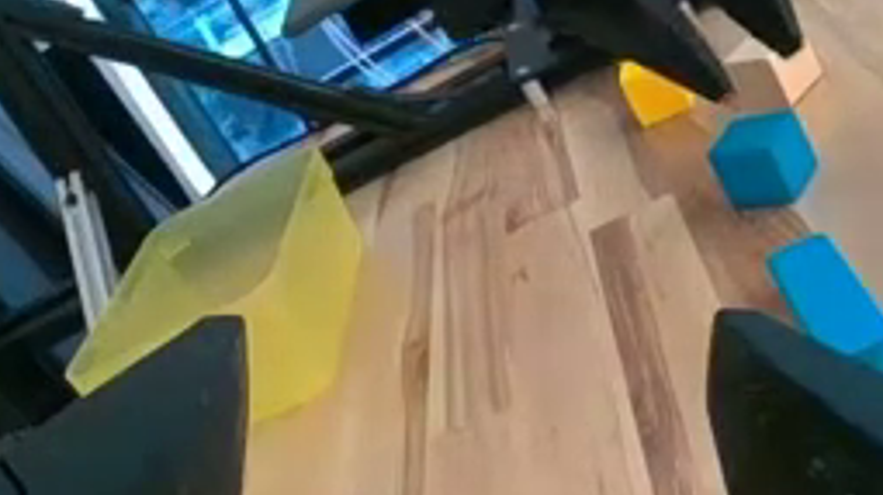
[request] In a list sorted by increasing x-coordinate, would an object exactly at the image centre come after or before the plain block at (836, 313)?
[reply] before
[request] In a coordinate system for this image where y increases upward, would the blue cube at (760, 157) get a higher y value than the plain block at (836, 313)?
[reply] yes
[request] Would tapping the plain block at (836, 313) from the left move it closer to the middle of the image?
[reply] no
